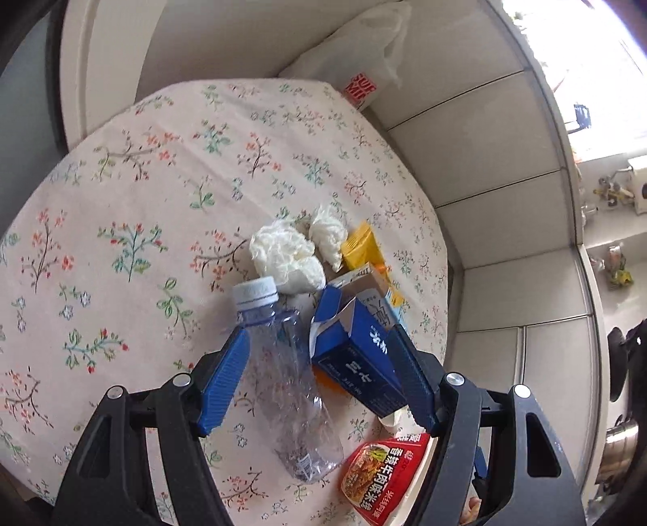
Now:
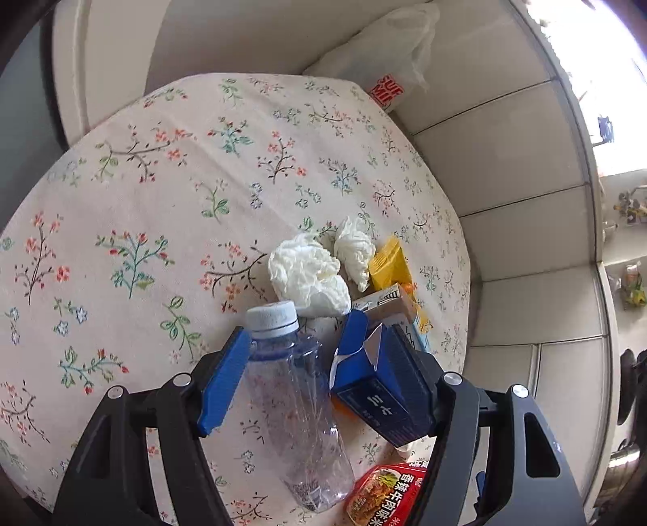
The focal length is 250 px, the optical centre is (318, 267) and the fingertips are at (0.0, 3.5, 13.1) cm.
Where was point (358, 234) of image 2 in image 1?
[330, 219]
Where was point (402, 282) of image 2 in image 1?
[375, 263]
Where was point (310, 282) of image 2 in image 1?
[288, 262]
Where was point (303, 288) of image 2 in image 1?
[281, 267]
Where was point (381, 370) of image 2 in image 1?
[356, 338]
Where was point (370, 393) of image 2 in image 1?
[348, 360]
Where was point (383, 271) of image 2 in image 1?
[355, 253]
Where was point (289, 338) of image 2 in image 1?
[270, 308]
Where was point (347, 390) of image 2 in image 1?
[327, 358]
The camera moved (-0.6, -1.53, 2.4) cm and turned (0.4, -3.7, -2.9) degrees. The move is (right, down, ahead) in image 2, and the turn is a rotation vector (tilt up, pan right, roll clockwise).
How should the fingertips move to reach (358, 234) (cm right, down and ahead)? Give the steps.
Same point in image 1: (330, 219)
Lens distortion: small
Without the rotation = (330, 219) rotated by (-0.4, 3.7, 2.9) degrees = (349, 222)
Parallax in y = 222 − 234 = -12 px
Pixels from centre = 222 − 267 = -45 px
Depth = (focal length × move down − pixels from centre × move ahead) / parallax = (250 × (-1.53) − (-45) × 2.4) / (-12) = (-382.5 − (-108)) / (-12) = -274.5 / (-12) = 22.9 cm
Right of the camera = (x − centre x) × depth / focal length = (358 − 318) × 22.9 / 250 = 3.7 cm
Down from the camera = (y − centre y) × depth / focal length = (234 − 267) × 22.9 / 250 = -3.0 cm
From the fingertips = (right, down, depth) − fingertips = (3.7, -3.0, 22.9) − (0.0, 3.5, 13.1) = (3.7, -6.5, 9.8) cm
Would the fingertips close on that exact spot? no
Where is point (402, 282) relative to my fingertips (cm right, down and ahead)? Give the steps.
Same point in image 1: (375, 263)
Lens distortion: too large to triangulate
Depth ≈ 27.3 cm
Right of the camera ≈ 9.6 cm
Down from the camera ≈ 1.7 cm
From the fingertips = (right, down, depth) − fingertips = (9.6, 1.7, 27.3) − (0.0, 3.5, 13.1) = (9.6, -1.8, 14.2) cm
Would the fingertips close on that exact spot? no
